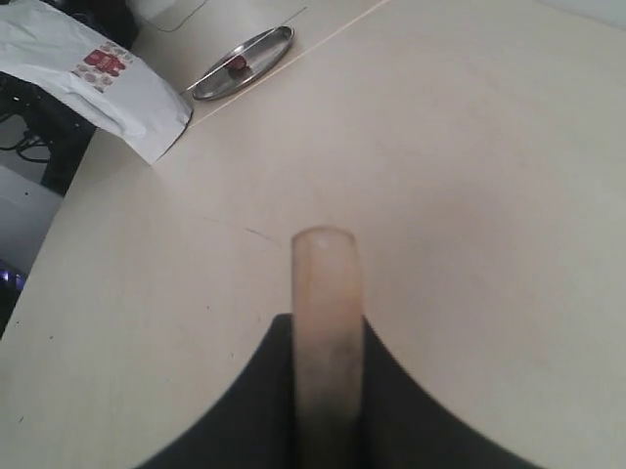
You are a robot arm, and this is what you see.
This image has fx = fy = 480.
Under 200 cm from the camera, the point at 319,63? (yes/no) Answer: yes
